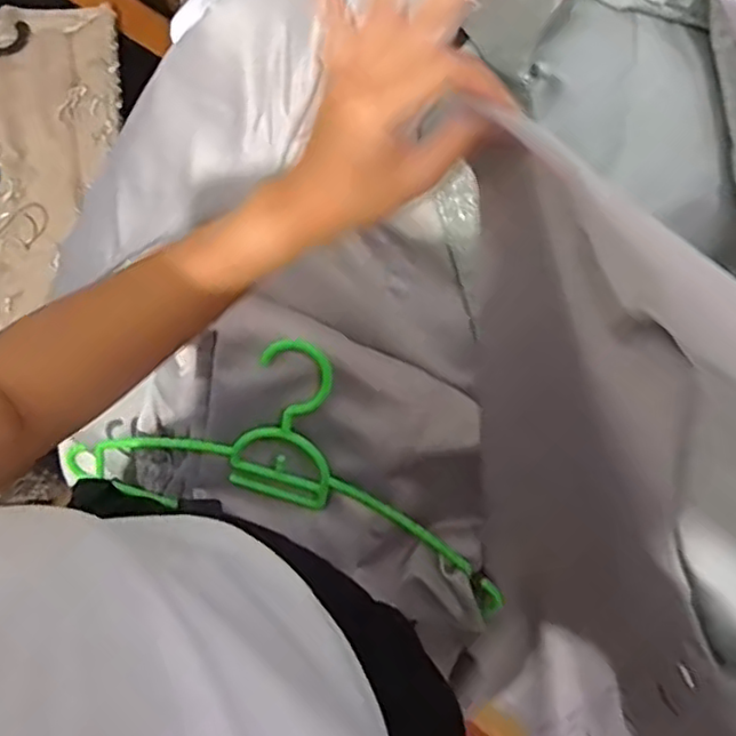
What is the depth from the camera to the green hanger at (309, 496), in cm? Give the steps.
Edge pixels: (60, 455), (504, 600)
Real size across the view ≈ 36.9 cm
Size in the image = √((504 - 60)² + (600 - 455)²) = 467 px
Focal length ≈ 730 px
Distance = focal length × real size / size in the image = 730 × 36.9 / 467 = 57.7 cm
